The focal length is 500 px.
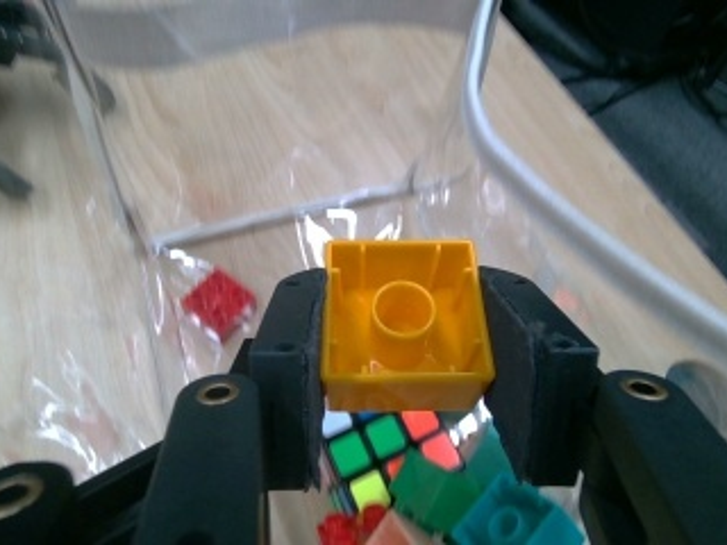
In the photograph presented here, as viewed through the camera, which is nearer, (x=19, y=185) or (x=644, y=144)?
(x=19, y=185)

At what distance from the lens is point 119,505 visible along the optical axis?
0.199ft

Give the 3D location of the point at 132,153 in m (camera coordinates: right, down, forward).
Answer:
(-0.168, -0.087, 0.359)

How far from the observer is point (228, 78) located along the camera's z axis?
0.41 m

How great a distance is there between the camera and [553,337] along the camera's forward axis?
0.07 meters

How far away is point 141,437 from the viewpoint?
0.869 feet

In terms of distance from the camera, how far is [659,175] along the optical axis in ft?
4.35

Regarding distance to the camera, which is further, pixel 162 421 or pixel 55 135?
pixel 55 135

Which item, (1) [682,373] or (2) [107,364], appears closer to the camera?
(2) [107,364]

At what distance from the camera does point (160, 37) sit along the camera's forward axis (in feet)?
0.59

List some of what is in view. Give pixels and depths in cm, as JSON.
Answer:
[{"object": "puzzle cube", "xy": [380, 448], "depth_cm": 22.3}]

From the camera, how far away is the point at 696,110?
1.48m

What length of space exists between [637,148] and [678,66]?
1.175 feet

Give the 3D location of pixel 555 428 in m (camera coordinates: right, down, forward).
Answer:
(0.028, 0.023, 0.072)

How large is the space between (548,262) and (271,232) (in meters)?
0.20

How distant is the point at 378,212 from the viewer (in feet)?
1.18

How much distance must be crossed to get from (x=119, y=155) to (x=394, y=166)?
202 millimetres

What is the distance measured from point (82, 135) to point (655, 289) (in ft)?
1.26
